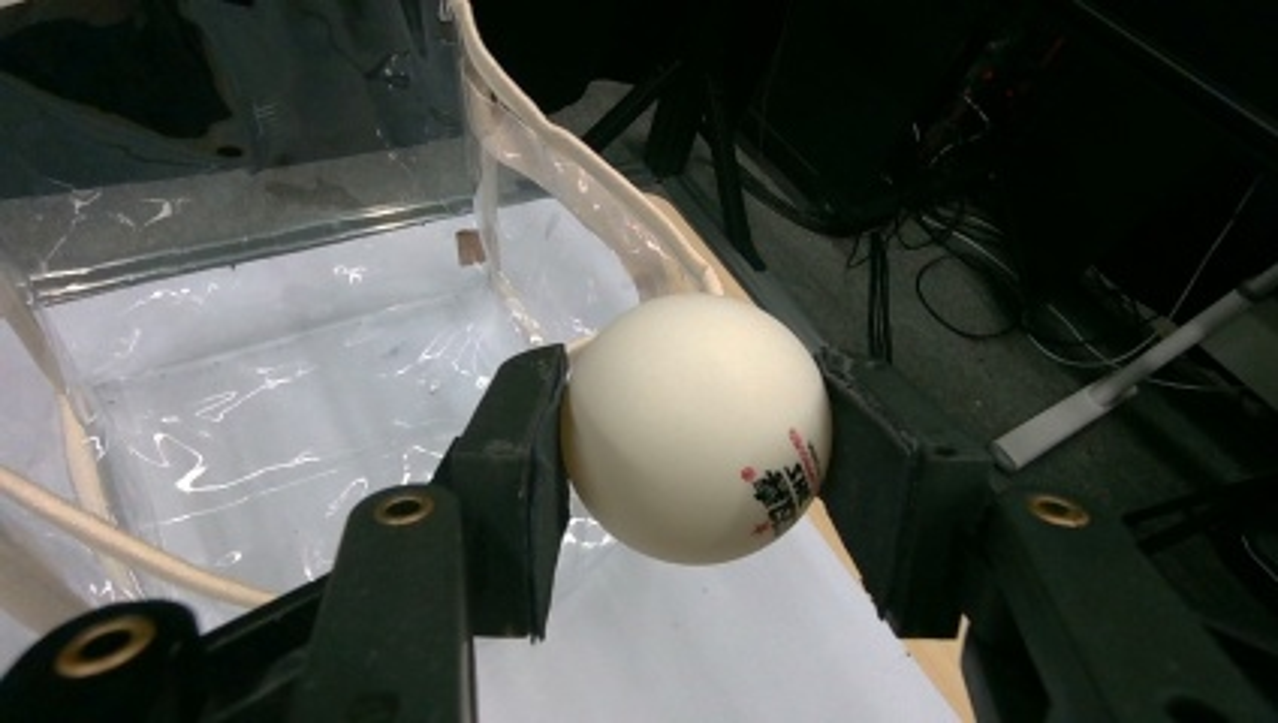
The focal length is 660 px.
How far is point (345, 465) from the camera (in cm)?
35.5
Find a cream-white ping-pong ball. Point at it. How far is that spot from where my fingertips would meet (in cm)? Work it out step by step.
Where the fingertips would meet: at (689, 398), depth ≈ 11.2 cm
Cream-white ping-pong ball: at (694, 423), depth ≈ 8.0 cm
Ahead = object depth - fingertip depth = 8.0 - 11.2 = -3.2 cm
Right of the fingertips ≈ -0.2 cm
Down from the fingertips ≈ 0.1 cm
Total distance = √(ahead² + right² + down²) = √((-3.2)² + (-0.2)² + 0.1²) = 3.2 cm
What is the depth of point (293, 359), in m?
0.387
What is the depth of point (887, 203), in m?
1.602
